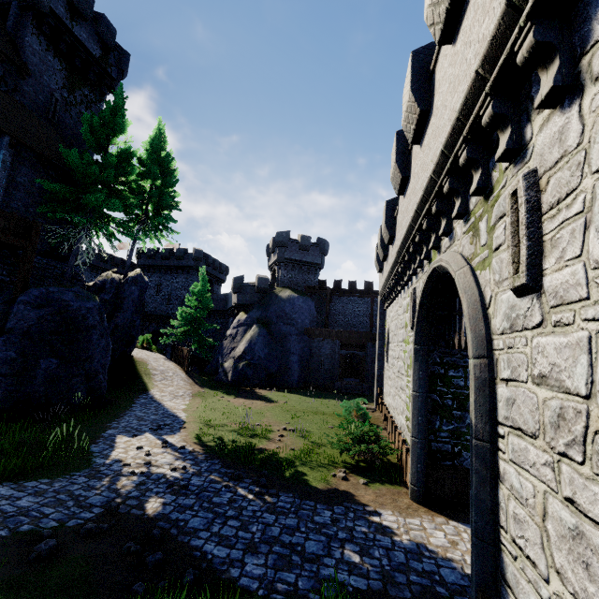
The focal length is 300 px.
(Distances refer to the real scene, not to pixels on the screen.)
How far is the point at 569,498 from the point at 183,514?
7.79 m

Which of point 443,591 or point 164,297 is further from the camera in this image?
point 164,297

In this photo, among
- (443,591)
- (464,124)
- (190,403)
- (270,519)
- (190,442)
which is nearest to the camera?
(464,124)

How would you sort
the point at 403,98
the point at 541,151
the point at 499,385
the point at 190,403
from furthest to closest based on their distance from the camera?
the point at 190,403 → the point at 403,98 → the point at 499,385 → the point at 541,151

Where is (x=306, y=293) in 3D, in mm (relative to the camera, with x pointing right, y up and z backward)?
(826, 716, -35250)

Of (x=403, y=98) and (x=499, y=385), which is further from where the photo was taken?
(x=403, y=98)

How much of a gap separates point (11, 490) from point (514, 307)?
11434 millimetres

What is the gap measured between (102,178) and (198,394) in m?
14.9

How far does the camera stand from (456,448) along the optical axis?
899 centimetres

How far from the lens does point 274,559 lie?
19.9ft

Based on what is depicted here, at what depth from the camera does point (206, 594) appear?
5102 mm

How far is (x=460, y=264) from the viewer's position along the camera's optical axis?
19.0 ft

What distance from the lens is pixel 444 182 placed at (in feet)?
20.8

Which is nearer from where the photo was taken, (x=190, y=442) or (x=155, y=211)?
(x=190, y=442)

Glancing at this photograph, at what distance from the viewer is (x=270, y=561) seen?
6.00 m

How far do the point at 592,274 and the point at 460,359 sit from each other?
7.35 metres

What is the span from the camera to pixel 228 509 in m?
7.68

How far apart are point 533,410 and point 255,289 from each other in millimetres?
31822

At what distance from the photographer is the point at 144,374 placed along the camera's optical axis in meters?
22.9

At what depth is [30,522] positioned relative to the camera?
6172 mm

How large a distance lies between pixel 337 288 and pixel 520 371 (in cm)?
3558

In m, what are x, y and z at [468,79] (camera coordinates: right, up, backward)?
(2.71, 3.53, -4.80)

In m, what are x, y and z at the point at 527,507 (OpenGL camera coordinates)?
(2.66, -2.43, -3.50)
